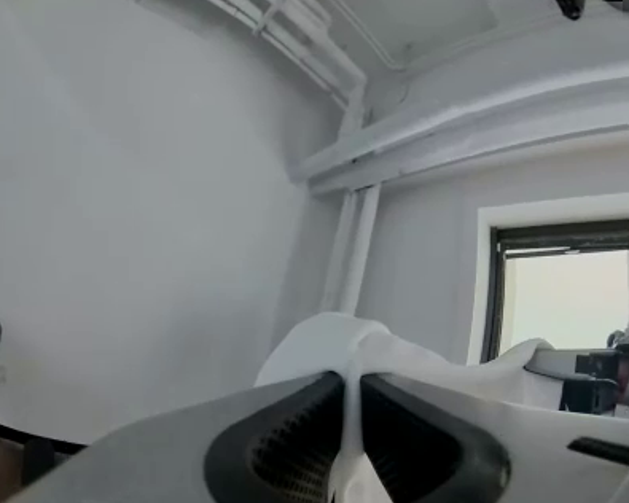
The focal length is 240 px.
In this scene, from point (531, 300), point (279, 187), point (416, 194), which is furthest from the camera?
point (279, 187)

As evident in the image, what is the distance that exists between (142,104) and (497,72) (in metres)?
2.223

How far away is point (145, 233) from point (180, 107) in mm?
797

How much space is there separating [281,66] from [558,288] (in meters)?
2.576

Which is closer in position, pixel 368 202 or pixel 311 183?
pixel 368 202

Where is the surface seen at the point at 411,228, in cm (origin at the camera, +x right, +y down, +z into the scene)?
(60.7, -14.8, 142.3)

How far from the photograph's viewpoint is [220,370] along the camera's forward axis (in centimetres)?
137.2

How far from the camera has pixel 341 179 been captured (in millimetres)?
1616

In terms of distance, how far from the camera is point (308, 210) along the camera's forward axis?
6.141 ft

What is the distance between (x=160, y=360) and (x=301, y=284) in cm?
105.1

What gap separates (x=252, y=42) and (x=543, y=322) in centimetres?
284.1

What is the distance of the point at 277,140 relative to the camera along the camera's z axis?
5.674 ft

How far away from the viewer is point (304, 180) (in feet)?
5.781

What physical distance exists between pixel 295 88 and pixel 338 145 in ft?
3.173

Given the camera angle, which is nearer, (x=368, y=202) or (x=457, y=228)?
(x=457, y=228)

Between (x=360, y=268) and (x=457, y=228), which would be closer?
(x=457, y=228)

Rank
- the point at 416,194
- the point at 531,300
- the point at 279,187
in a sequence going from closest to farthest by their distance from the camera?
the point at 531,300
the point at 416,194
the point at 279,187

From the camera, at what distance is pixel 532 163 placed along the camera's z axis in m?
0.945

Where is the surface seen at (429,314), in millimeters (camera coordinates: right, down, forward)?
(604, 337, 1158)

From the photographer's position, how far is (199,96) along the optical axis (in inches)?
53.87

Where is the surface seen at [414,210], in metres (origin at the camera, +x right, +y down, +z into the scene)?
(0.642, -0.267, 1.450)

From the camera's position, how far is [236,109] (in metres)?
1.528

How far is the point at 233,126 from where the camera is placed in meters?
1.515
